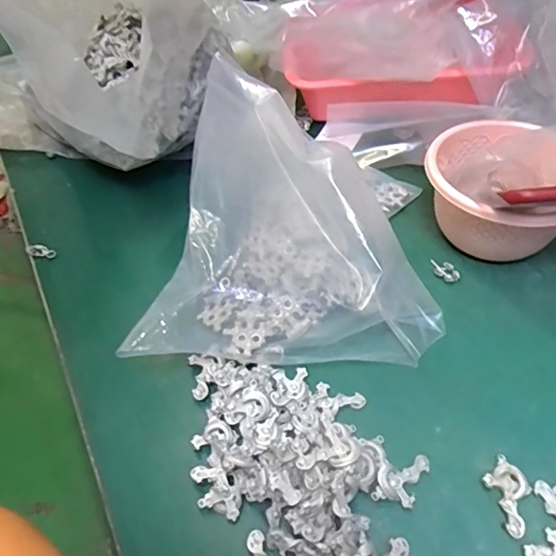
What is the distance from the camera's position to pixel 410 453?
0.39 m

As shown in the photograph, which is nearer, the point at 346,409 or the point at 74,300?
the point at 346,409

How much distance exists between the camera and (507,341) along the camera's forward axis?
0.45 meters

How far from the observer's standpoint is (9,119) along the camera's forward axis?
2.335 feet

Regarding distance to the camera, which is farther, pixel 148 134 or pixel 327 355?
pixel 148 134

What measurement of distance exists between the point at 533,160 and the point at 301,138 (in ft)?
0.78

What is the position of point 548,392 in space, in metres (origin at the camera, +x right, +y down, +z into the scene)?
(0.219, 0.092, 0.417)

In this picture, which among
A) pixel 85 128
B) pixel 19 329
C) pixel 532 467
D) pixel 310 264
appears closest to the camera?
pixel 532 467

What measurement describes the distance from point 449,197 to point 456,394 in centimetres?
17.1

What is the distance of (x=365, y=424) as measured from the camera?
15.93 inches

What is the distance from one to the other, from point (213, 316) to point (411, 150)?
31.5 centimetres

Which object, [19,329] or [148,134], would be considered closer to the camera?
[148,134]

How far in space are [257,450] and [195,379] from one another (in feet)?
0.28

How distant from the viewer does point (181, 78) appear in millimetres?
555

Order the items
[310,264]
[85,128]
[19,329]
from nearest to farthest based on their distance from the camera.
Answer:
[85,128], [310,264], [19,329]

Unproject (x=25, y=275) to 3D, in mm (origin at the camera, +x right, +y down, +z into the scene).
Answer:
(-785, -7, 1551)

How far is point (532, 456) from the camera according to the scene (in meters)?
0.38

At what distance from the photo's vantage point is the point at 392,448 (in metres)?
0.39

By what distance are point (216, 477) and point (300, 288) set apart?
0.574 ft

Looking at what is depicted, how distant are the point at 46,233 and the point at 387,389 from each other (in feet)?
1.38

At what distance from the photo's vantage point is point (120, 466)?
1.316 ft

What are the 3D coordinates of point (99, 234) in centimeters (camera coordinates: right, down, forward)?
(-21.0, -5.1, 58.6)

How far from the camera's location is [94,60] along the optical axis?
0.60 metres
